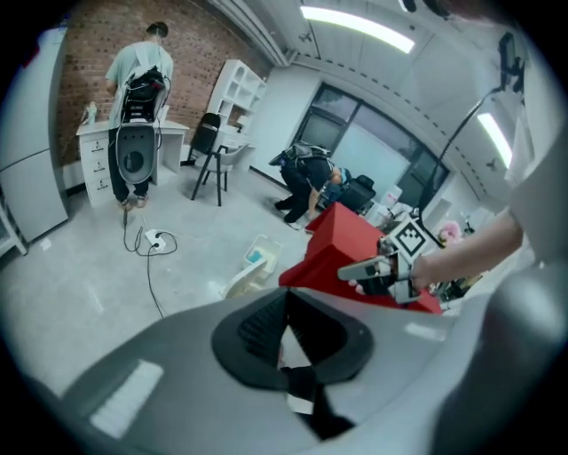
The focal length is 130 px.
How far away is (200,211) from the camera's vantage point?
1.333 metres

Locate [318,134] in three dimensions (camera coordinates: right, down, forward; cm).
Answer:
(75.5, -200.2, 273.2)

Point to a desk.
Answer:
(97, 147)

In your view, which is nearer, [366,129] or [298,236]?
[298,236]

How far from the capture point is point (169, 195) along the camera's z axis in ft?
4.171

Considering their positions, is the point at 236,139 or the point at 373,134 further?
the point at 373,134

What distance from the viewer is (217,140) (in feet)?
5.836

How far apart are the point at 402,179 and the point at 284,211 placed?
9.350ft

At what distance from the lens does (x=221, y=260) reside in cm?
103.2

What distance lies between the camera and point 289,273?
0.498 m

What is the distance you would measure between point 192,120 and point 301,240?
2.541 meters

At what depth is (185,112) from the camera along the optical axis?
4.528 ft

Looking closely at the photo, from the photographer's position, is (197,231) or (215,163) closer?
(197,231)

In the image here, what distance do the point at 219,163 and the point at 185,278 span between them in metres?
1.105

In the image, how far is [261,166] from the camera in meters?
3.036

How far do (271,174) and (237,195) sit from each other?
137.4 cm

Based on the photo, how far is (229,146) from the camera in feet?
6.333

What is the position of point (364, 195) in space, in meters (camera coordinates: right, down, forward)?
(1.339, -0.447, 2.063)
